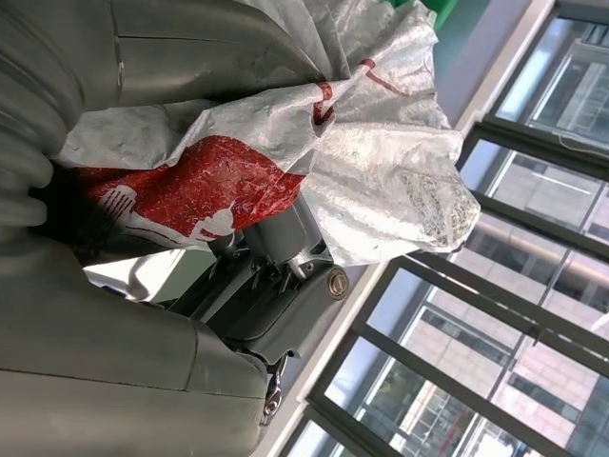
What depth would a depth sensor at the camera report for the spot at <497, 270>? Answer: 2.70 meters
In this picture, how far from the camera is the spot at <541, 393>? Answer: 2.35 meters
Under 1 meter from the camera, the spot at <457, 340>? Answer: no
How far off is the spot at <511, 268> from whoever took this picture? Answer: 2.66 meters
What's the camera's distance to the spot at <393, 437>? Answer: 2.63 meters
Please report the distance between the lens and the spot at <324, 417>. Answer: 2.70 meters
